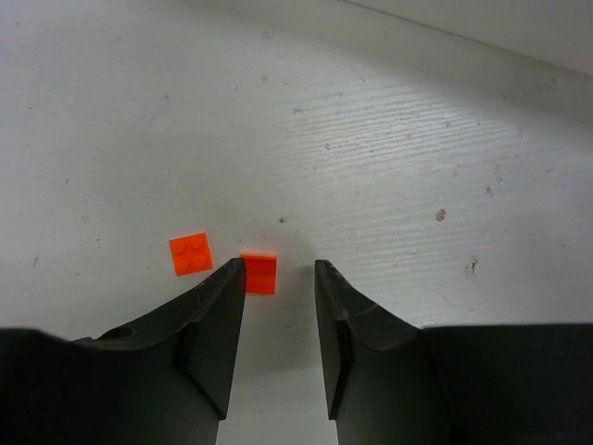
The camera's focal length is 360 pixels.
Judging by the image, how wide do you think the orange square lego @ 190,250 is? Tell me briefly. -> 16 mm, roughly.
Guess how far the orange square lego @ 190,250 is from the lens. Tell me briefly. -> Around 157 mm.
